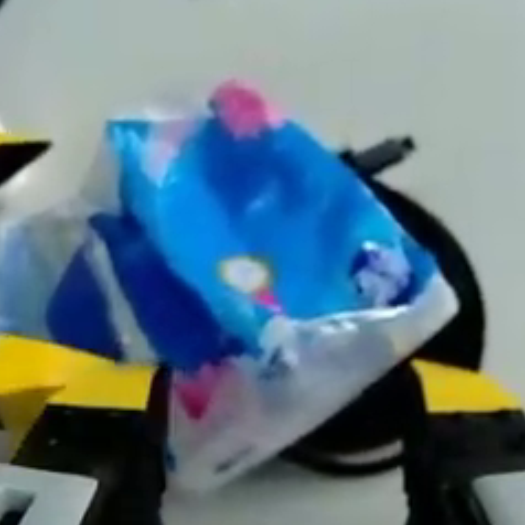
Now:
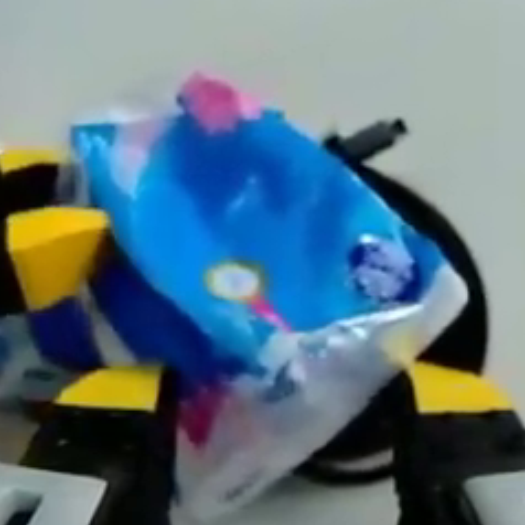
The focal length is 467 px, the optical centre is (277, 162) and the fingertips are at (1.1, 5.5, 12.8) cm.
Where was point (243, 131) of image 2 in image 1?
[268, 138]
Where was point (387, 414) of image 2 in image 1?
[391, 410]
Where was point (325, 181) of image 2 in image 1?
[336, 190]
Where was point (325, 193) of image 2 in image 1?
[335, 200]
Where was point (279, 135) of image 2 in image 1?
[298, 144]
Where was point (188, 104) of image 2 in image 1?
[219, 109]
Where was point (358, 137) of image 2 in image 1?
[369, 153]
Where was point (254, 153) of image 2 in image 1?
[276, 159]
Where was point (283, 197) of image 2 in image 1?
[297, 201]
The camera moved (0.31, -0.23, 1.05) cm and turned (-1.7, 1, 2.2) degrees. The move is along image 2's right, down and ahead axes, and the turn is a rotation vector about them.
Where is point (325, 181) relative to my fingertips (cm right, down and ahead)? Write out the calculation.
Match in image 1: (336, 190)
Lens distortion: small
With the camera's turn undone = (336, 190) rotated by (1.7, -1, -2.2) degrees = (328, 174)
Parallax in y = 174 - 181 = -7 px, too small to triangulate
Estimated depth ≈ 14.2 cm
Right of the camera = (x - centre x) · depth / focal length = (325 - 277) · 14.2 / 467 = 1.5 cm
Down from the camera = (y - centre y) · depth / focal length = (181 - 162) · 14.2 / 467 = 0.6 cm
From the fingertips = (right, down, depth) - fingertips = (1.5, 0.6, 14.2) - (1.1, 5.5, 12.8) = (0.4, -4.9, 1.4) cm
Between the fingers? no
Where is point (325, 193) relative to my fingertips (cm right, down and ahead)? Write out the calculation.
Match in image 1: (335, 200)
Lens distortion: small
With the camera's turn undone = (335, 200) rotated by (1.7, -1, -2.2) degrees = (328, 184)
Parallax in y = 184 - 193 = -9 px, too small to triangulate
Estimated depth ≈ 13.9 cm
Right of the camera = (x - centre x) · depth / focal length = (325 - 277) · 13.9 / 467 = 1.4 cm
Down from the camera = (y - centre y) · depth / focal length = (193 - 162) · 13.9 / 467 = 0.9 cm
From the fingertips = (right, down, depth) - fingertips = (1.4, 0.9, 13.9) - (1.1, 5.5, 12.8) = (0.3, -4.6, 1.1) cm
Between the fingers? no
